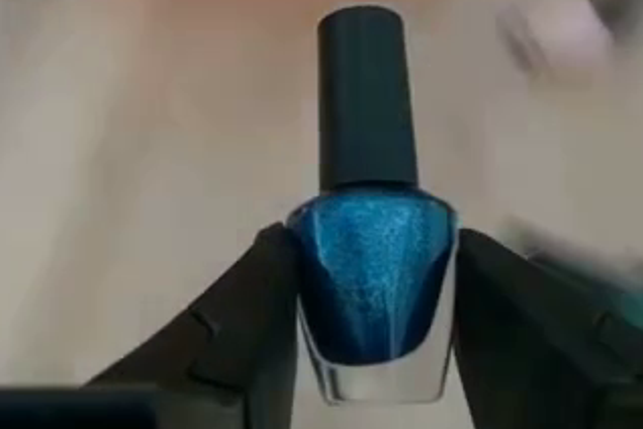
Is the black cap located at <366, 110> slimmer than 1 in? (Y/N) Y
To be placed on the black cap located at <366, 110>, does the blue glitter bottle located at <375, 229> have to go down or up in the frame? up
